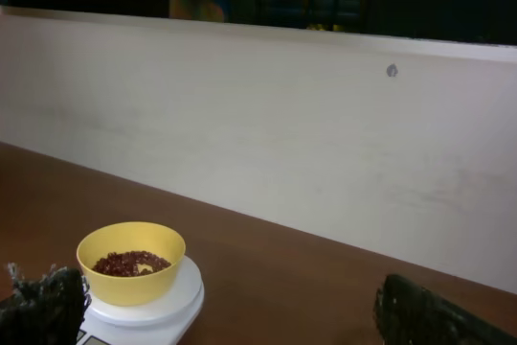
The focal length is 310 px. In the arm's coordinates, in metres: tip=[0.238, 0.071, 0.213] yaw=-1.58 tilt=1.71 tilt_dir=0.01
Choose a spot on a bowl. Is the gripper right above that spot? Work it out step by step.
Bowl: pixel (121, 238)
Spot straight below the gripper: below the image
Gap right in the image ≈ -0.133 m
Gap up in the image ≈ 0.281 m
Image right, in the arm's axes = (cos(yaw), sin(yaw)) = (cos(-1.58), sin(-1.58)) = (-0.009, -1.000)
Image up, in the arm's axes = (-sin(yaw), cos(yaw)) = (1.000, -0.009)
Move = gap right × image right + gap up × image up = -0.133 × (-0.009, -1.000) + 0.281 × (1.000, -0.009) = (0.282, 0.130) m
New position = tip + move = (0.238, 0.071) + (0.282, 0.130) = (0.520, 0.201) m
Distance to move = √(0.282² + 0.130²) = 0.311 m
Lined up (within 0.02 m)? 0.311 ≥ 0.02, so no
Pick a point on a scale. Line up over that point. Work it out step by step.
Scale: pixel (151, 324)
Spot straight below the gripper: below the image
Gap right in the image ≈ -0.065 m
Gap up in the image ≈ 0.181 m
Image right, in the arm's axes = (cos(yaw), sin(yaw)) = (cos(-1.58), sin(-1.58)) = (-0.009, -1.000)
Image up, in the arm's axes = (-sin(yaw), cos(yaw)) = (1.000, -0.009)
Move = gap right × image right + gap up × image up = -0.065 × (-0.009, -1.000) + 0.181 × (1.000, -0.009) = (0.182, 0.063) m
New position = tip + move = (0.238, 0.071) + (0.182, 0.063) = (0.420, 0.134) m
Distance to move = √(0.182² + 0.063²) = 0.193 m
Lined up before moving (within 0.02 m)? 0.193 ≥ 0.02, so no
